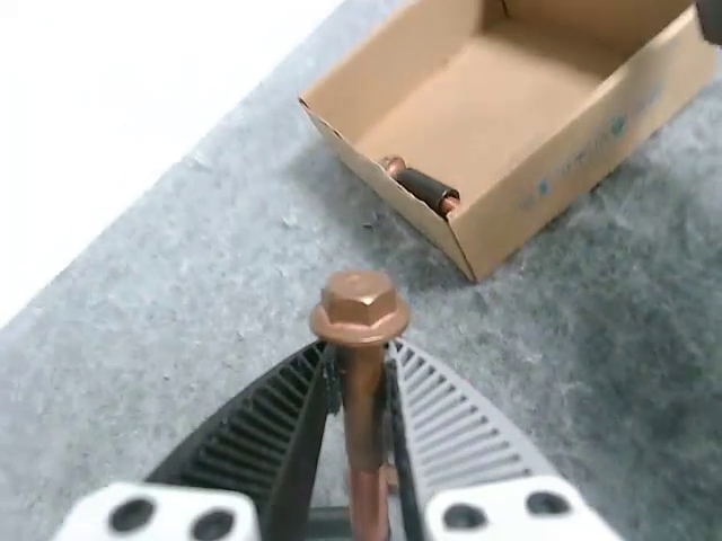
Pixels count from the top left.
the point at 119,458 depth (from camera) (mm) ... 291
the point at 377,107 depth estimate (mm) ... 347
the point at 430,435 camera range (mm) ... 92
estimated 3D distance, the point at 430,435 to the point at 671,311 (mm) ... 171
